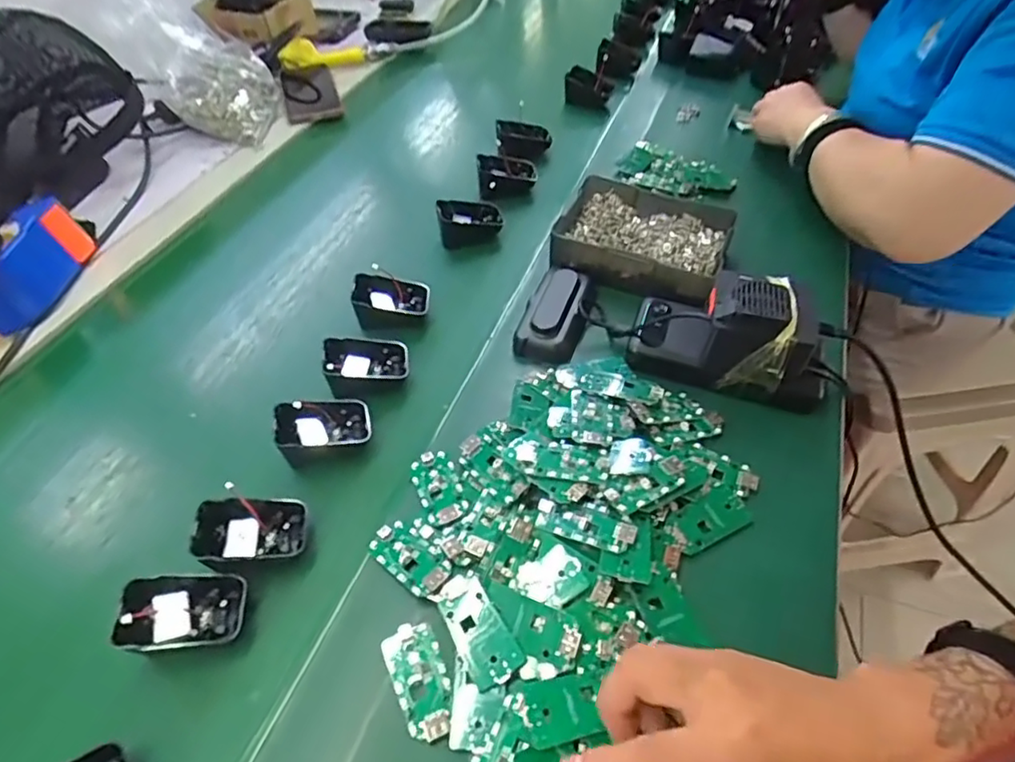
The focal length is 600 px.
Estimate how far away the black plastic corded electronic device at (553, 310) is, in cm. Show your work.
Edge pixels: (576, 271), (535, 363)
Physical size ≈ 8.9 cm
Apparent size = √((576 - 535)² + (363 - 271)²) = 101 px
Depth = focal length · physical size / apparent size = 600 · 8.9 / 101 = 52.9 cm
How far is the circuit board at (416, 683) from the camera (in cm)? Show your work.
Edge pixels: (401, 624), (440, 738)
Physical size ≈ 7.1 cm
Apparent size = √((440 - 401)² + (738 - 624)²) = 120 px
Depth = focal length · physical size / apparent size = 600 · 7.1 / 120 = 35.5 cm
